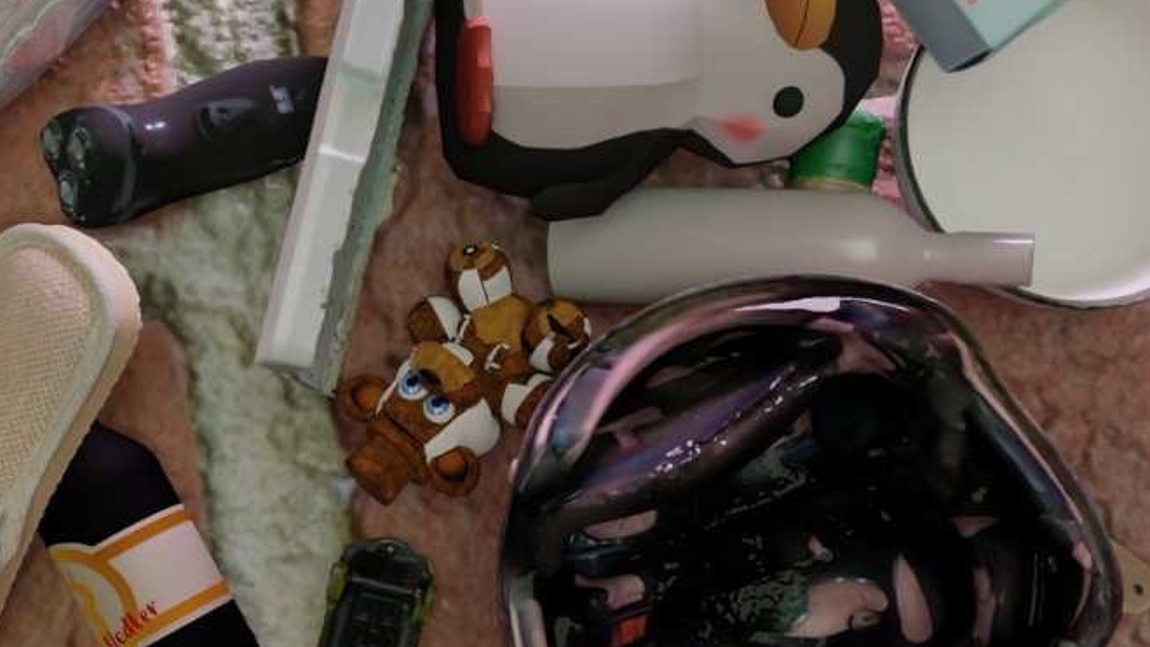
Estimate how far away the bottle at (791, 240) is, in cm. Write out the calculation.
Edge pixels: (546, 246), (1032, 246)
Actual size ~ 20.5 cm
Size in pixels = 1032 - 546 = 486 px
Focal length ~ 1600 px
Distance from the camera = focal length * actual size / size in pixels = 1600 * 20.5 / 486 = 67.5 cm
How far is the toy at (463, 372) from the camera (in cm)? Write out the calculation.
Edge pixels: (550, 298), (381, 503)
Actual size ~ 11.5 cm
Size in pixels = sqrt((550 - 381)**2 + (503 - 298)**2) = 266 px
Distance from the camera = focal length * actual size / size in pixels = 1600 * 11.5 / 266 = 69.2 cm
